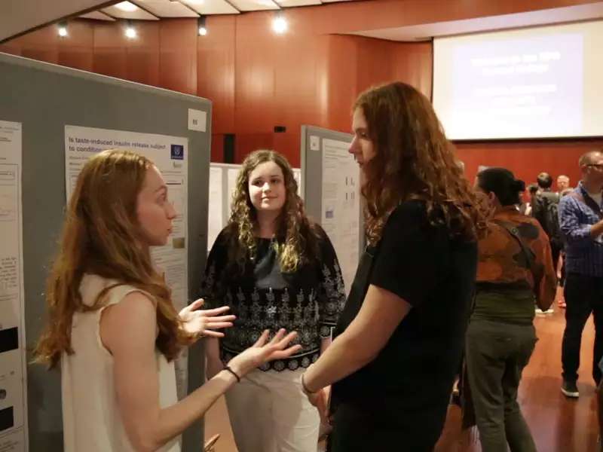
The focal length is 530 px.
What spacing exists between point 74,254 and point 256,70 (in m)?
7.26

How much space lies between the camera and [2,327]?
1.18 metres

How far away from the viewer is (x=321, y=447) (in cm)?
270

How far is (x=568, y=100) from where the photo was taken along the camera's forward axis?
7066 millimetres

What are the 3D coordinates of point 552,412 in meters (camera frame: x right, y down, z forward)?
(1.51, 1.12, 3.18)

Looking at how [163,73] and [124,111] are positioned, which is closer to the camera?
[124,111]

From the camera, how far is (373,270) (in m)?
1.10

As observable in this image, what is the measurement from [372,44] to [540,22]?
7.56ft

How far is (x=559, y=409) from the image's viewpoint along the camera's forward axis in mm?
3221

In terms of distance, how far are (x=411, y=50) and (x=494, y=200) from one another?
6427mm

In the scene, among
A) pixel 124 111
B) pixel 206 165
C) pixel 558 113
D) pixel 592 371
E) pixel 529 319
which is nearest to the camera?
pixel 124 111

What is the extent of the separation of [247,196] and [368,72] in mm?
6518

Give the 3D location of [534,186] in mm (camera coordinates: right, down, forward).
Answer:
(2724, -462, 6168)

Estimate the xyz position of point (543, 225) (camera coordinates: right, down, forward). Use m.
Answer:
(2.43, 0.00, 5.30)

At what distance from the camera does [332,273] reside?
6.40ft

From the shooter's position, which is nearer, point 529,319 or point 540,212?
point 529,319

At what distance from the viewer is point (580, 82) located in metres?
6.97

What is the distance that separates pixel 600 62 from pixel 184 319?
23.8 feet

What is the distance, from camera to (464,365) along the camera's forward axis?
99.7 inches

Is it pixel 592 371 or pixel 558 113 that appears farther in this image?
pixel 558 113

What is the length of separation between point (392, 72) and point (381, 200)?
7.54m

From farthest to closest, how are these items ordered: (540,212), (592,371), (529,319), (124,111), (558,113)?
(558,113)
(540,212)
(592,371)
(529,319)
(124,111)

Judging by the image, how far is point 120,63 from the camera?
27.4 ft
